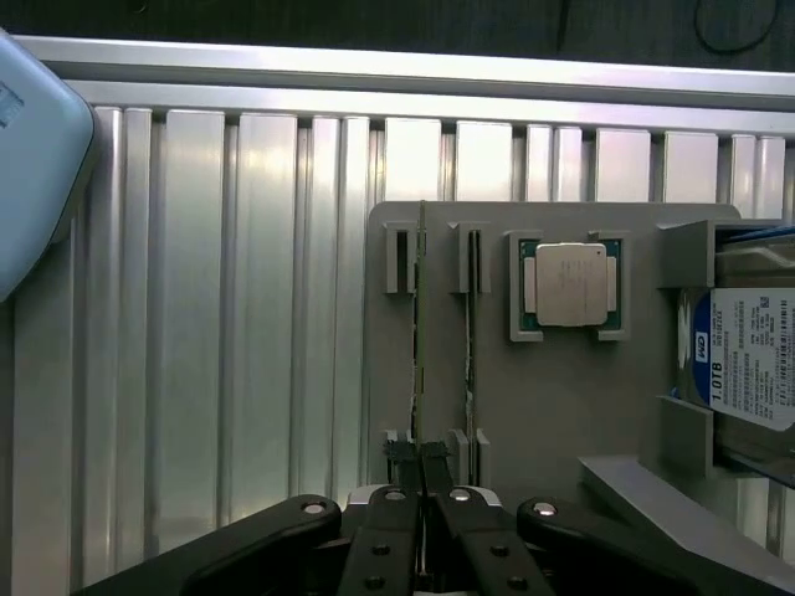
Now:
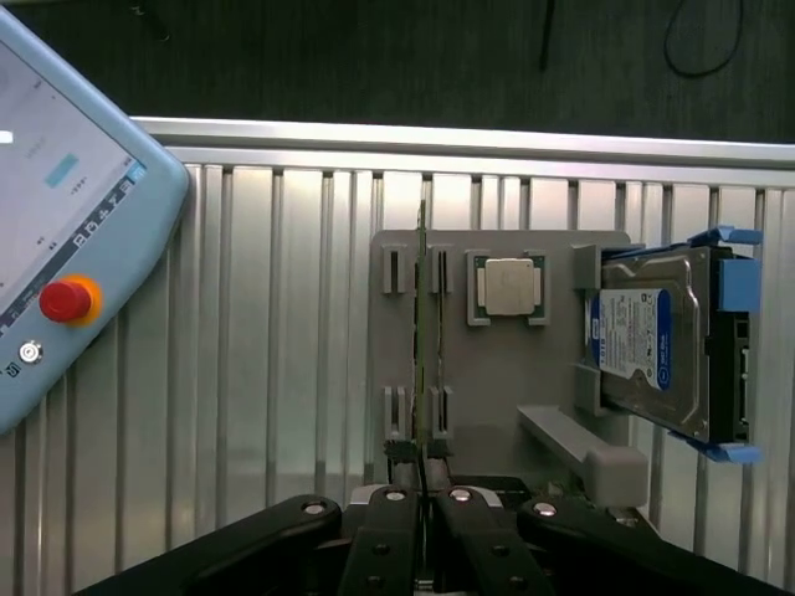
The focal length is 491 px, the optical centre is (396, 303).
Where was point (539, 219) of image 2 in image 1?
[609, 187]
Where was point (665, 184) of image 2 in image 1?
[788, 138]
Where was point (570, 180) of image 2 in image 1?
[654, 132]
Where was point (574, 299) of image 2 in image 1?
[660, 303]
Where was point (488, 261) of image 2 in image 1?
[540, 246]
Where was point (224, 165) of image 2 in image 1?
[153, 108]
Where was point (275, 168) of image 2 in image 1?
[228, 112]
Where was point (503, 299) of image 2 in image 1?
[562, 303]
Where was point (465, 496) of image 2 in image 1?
on the gripper
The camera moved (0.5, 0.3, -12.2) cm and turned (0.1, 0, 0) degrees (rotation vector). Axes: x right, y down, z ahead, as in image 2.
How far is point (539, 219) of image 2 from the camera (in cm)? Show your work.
In image 1: (609, 187)
Lens distortion: small
With the camera's turn undone = (609, 187) rotated by (-0.1, 0, 0) degrees = (609, 188)
Disparity in x = 609 - 539 = 70 px
Pixels from centre = 609 - 396 = 213 px
Depth = (focal length * move right - pixels from centre * move ahead) / disparity = (491 * 0.5 - 213 * (-12.2)) / 70 = (245.5 - (-2598.6)) / 70 = 2844.1 / 70 = 40.6 cm
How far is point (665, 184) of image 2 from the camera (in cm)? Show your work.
In image 1: (788, 138)
Lens distortion: small
With the camera's turn undone = (788, 138) rotated by (-0.1, 0, 0) degrees = (788, 139)
Disparity in x = 788 - 665 = 123 px
Pixels from centre = 788 - 396 = 392 px
Depth = (focal length * move right - pixels from centre * move ahead) / disparity = (491 * 0.5 - 392 * (-12.2)) / 123 = (245.5 - (-4782.4)) / 123 = 5027.9 / 123 = 40.9 cm
